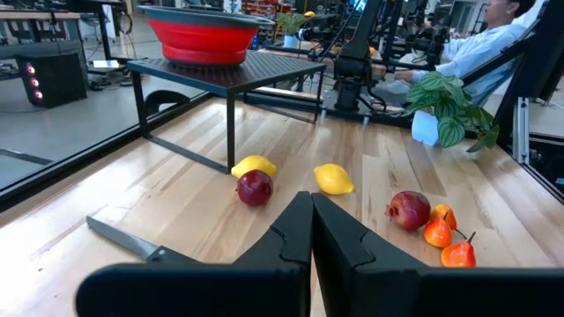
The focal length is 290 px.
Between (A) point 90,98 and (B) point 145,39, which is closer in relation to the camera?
(A) point 90,98

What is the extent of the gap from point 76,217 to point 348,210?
1.113 ft

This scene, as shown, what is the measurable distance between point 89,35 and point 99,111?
191.9 cm

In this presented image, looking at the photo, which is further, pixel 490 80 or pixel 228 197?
pixel 490 80

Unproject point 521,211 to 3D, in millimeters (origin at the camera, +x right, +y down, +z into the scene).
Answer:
(360, 77, 428)

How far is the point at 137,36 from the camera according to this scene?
179.11 inches

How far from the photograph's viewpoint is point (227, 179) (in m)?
0.439

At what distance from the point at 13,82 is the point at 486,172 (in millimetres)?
5219

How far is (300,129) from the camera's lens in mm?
657

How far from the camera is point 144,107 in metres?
0.517

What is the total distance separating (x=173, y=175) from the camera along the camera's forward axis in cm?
43.2

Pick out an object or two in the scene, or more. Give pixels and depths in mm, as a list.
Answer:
- table (344, 145): 593 mm

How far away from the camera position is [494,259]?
1.084 feet

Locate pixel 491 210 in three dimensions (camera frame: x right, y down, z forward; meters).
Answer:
(0.312, 0.074, 0.425)

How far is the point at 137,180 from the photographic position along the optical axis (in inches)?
16.18

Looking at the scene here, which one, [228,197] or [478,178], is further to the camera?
[478,178]

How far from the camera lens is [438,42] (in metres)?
1.610

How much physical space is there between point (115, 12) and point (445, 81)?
4783 mm
